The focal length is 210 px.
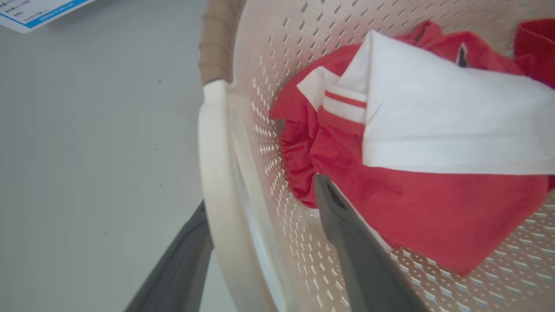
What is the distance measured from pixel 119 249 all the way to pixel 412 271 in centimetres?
28.7

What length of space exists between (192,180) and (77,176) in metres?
0.124

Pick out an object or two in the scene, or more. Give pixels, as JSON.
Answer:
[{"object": "paper label", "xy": [38, 11]}]

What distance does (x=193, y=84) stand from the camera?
8.10 inches

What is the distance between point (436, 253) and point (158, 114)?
259 mm

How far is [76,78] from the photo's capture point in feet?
0.672

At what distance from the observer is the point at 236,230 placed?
0.057 m

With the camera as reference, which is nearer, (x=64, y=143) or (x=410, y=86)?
(x=410, y=86)

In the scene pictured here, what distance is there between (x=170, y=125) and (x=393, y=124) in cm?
19.5

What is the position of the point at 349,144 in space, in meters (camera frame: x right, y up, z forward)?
(0.049, 0.003, 0.140)

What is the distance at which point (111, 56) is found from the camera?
202 mm

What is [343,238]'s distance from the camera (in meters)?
0.070

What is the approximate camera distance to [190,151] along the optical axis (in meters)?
0.213

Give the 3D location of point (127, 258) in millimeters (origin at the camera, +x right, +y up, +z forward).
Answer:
(-161, -119, 225)

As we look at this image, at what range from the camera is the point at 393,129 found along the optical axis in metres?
0.113

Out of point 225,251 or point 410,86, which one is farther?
point 410,86

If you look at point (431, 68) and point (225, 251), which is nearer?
point (225, 251)

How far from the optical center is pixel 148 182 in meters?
0.217
